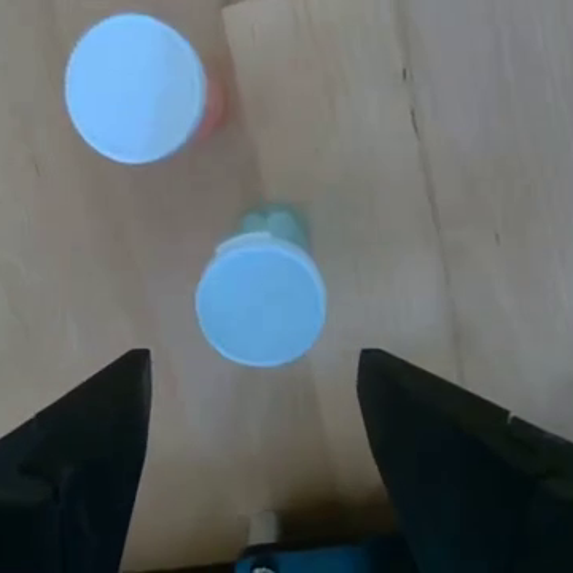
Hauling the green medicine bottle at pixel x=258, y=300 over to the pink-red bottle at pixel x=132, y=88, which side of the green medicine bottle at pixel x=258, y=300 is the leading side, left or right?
Left
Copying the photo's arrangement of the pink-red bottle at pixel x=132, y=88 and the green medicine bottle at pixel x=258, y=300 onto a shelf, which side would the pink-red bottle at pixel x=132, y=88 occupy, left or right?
Left
